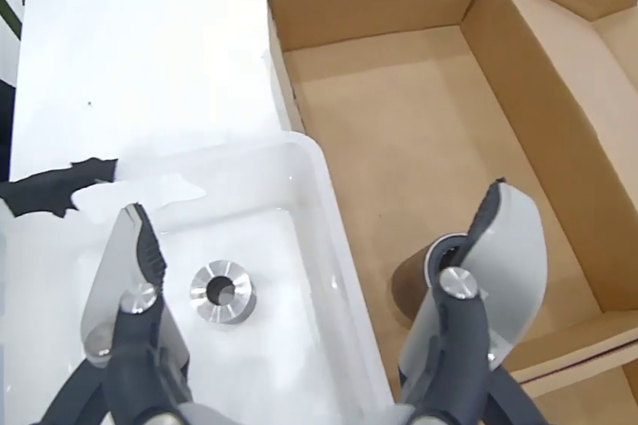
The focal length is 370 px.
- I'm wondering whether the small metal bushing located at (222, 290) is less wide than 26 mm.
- No
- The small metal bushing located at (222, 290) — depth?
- 23.4 cm
